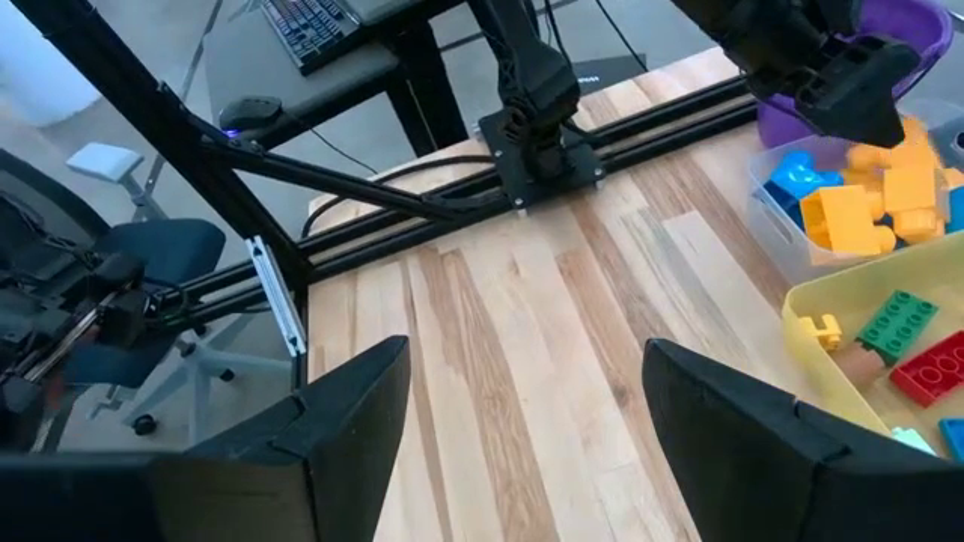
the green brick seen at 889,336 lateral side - Right
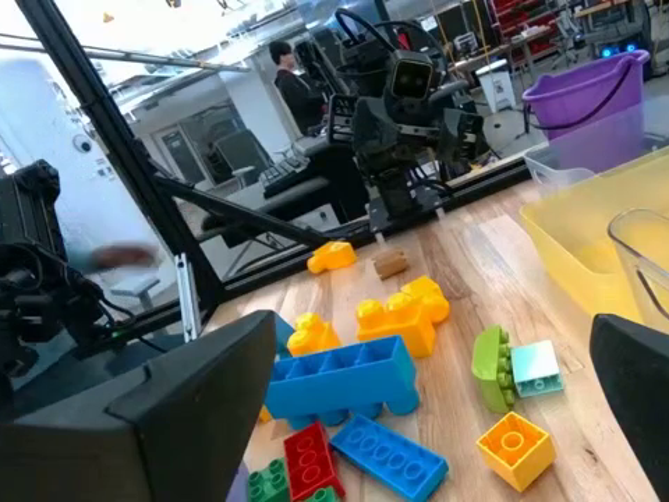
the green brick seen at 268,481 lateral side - Left
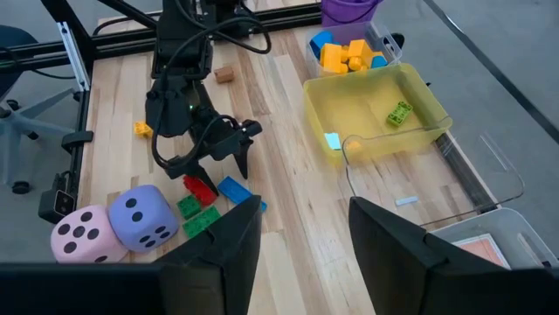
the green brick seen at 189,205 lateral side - Left
